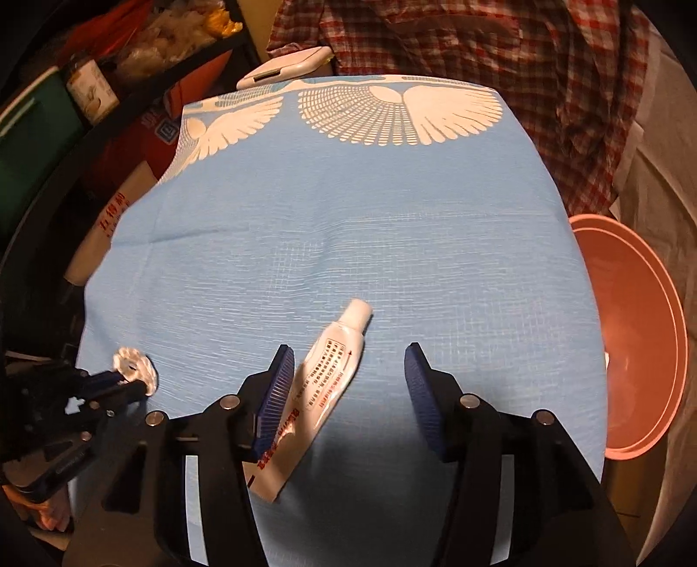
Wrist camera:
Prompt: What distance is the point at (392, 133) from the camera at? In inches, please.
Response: 9 inches

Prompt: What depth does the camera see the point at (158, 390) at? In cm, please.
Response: 15 centimeters

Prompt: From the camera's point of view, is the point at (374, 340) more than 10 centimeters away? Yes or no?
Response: yes

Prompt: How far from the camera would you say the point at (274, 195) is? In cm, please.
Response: 21 centimeters

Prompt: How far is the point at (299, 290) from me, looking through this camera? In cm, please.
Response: 16 centimeters

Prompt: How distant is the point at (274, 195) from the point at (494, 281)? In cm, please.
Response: 18 centimeters

